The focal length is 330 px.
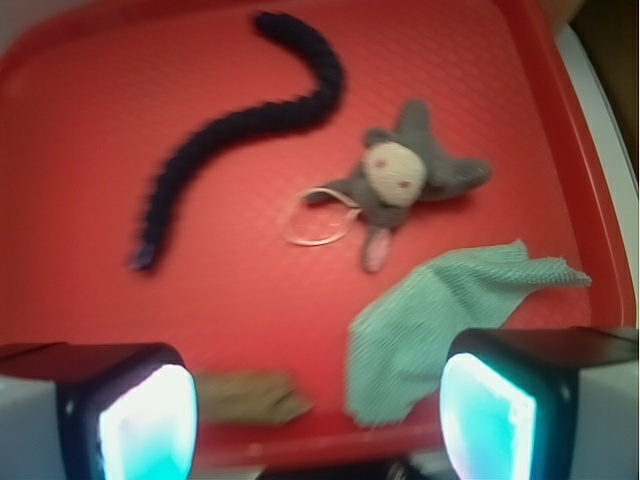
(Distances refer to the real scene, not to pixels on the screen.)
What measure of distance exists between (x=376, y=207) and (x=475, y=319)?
2.97 inches

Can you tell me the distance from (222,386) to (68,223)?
13.8 cm

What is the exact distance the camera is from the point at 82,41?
0.734 feet

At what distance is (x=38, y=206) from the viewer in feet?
0.66

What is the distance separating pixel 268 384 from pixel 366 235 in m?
0.09

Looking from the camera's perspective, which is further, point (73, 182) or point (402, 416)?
point (73, 182)

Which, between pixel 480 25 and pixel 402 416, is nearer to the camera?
pixel 402 416

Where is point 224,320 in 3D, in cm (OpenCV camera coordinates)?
(-4.4, 4.2, 18.1)

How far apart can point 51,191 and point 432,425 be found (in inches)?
10.19

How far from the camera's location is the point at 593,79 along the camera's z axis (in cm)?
20.5

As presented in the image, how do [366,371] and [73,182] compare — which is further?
[73,182]

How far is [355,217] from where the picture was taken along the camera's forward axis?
0.616 ft

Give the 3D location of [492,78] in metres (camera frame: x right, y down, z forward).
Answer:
(0.121, -0.107, 0.202)

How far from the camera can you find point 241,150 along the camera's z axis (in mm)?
199

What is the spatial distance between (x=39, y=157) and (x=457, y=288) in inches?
10.61

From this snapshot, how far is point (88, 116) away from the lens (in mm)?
210

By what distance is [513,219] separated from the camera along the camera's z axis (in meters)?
0.18

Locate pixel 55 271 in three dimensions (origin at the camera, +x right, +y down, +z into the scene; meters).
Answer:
(-0.150, 0.016, 0.191)

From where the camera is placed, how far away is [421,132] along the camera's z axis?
167 mm

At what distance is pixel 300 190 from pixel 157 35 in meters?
0.15

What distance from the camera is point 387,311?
0.526 ft
